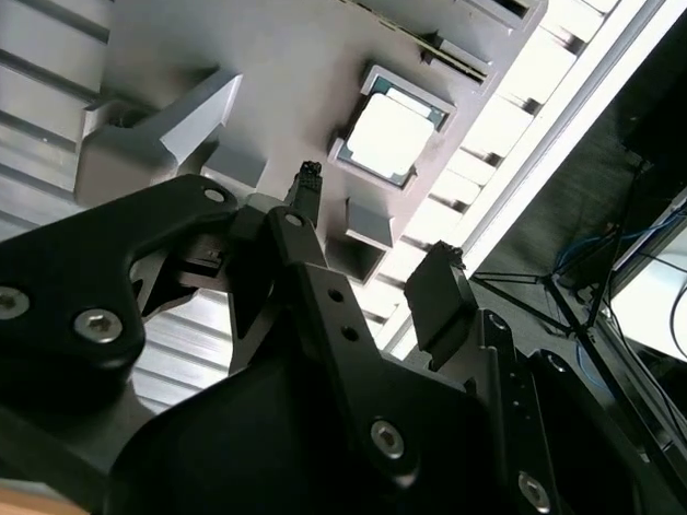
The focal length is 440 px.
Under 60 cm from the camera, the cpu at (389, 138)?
yes
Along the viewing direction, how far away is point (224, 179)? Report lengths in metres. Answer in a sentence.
The camera is separated from point (224, 179) by 0.255 m.
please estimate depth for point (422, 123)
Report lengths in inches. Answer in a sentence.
Point (422, 123) appears at a camera distance of 10.2 in.
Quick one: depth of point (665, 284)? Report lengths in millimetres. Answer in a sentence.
In camera coordinates, point (665, 284) has a depth of 1216 mm.
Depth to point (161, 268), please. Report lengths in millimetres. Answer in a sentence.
Measured from the camera, point (161, 268) is 99 mm away.
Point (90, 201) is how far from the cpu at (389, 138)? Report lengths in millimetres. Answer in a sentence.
Point (90, 201) lies at a distance from the cpu at (389, 138) of about 171 mm.
